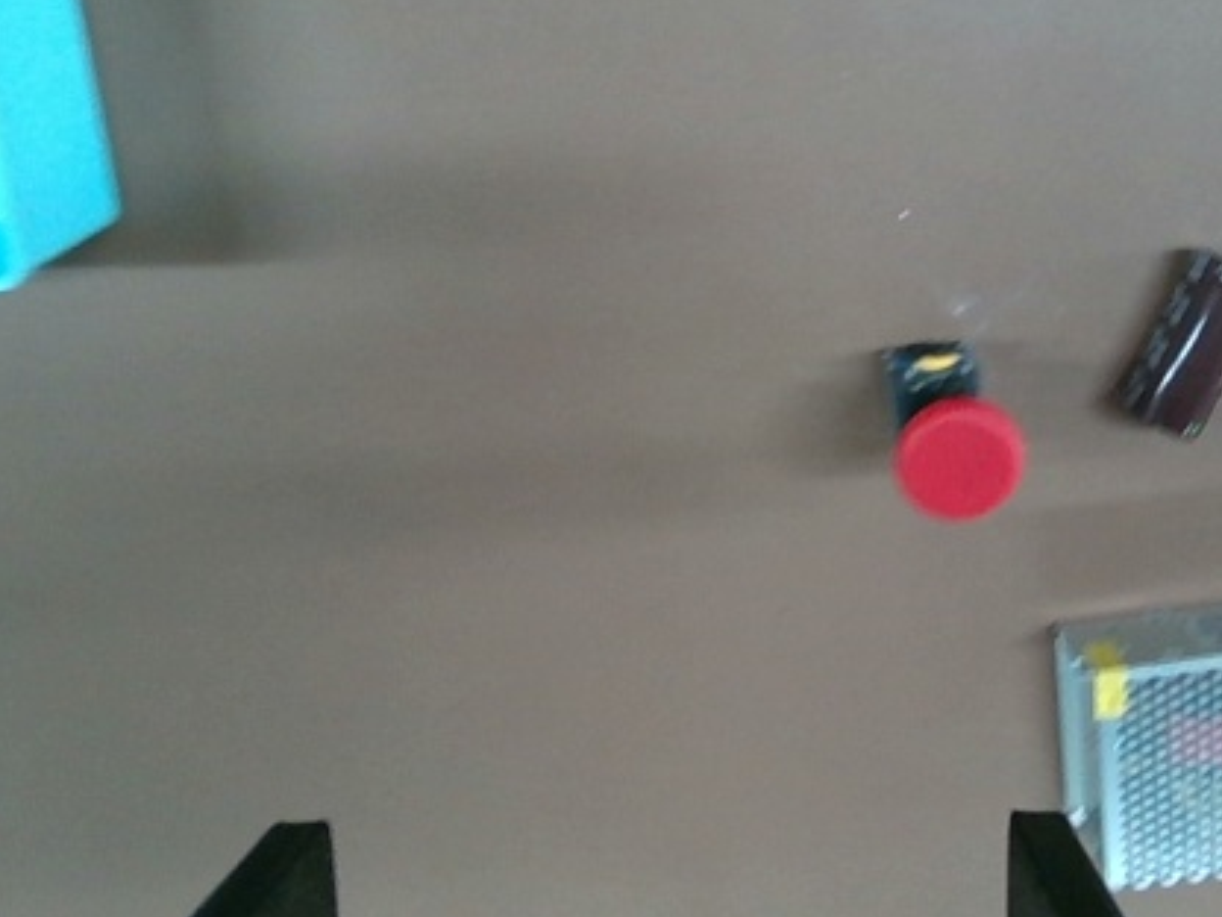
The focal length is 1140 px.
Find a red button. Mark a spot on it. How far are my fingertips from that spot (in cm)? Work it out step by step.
Where the fingertips would meet: at (678, 843), depth ≈ 16.4 cm
Red button: at (959, 451), depth ≈ 33.8 cm
Forward = object depth - fingertip depth = 33.8 - 16.4 = 17.4 cm
Right of the fingertips ≈ 7.3 cm
Down from the fingertips ≈ -5.1 cm
Distance = √(forward² + right² + down²) = √(17.4² + 7.3² + (-5.1)²) = 19.5 cm
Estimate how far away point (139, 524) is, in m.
0.425
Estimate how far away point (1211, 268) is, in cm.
37.6
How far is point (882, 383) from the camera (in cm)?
40.9
